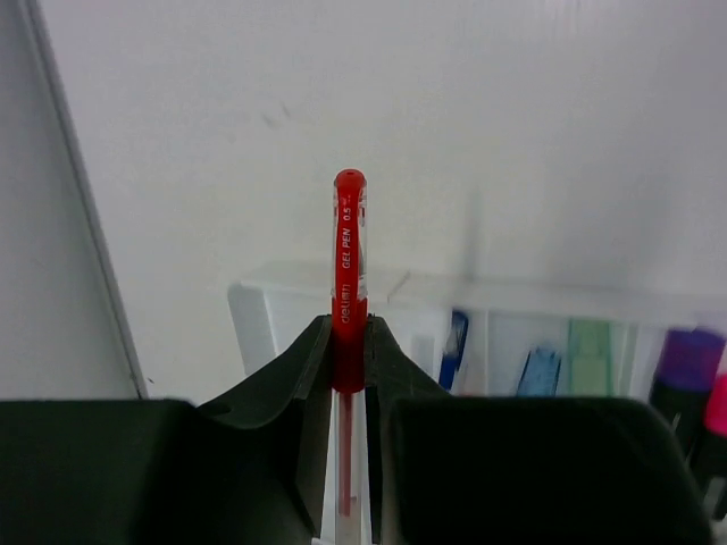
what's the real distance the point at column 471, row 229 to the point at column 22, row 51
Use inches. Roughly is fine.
I get 17 in.
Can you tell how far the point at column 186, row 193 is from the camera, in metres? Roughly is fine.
The depth is 0.37 m.
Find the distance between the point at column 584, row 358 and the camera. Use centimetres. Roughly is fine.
27 cm or so.
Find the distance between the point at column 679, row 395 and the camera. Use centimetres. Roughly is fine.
25 cm.
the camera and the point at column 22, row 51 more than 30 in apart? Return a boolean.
false
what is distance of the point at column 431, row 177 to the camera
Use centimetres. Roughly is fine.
It's roughly 28 cm from the lens.
